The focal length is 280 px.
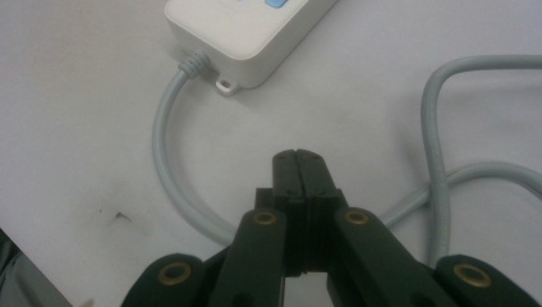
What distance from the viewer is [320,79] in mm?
172

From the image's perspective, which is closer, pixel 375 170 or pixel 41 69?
pixel 375 170

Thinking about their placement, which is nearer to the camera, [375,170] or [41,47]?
[375,170]

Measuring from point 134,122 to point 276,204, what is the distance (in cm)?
12.8

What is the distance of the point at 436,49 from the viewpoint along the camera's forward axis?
0.574ft

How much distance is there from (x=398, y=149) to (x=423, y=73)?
0.054 meters

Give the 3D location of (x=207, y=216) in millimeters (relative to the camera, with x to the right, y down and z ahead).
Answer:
(-33, 34, 147)

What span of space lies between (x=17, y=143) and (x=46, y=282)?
88mm

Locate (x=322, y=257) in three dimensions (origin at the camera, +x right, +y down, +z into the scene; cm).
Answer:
(1.5, 3.0, 8.1)

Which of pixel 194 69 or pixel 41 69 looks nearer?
pixel 194 69

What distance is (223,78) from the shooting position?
0.559 feet

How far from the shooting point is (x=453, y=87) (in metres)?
0.164

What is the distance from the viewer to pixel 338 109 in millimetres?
165

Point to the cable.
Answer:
(168, 173)

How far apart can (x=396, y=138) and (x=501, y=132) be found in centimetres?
5.8

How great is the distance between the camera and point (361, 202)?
146 mm

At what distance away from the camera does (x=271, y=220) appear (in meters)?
0.071

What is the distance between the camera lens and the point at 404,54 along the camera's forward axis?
175 mm
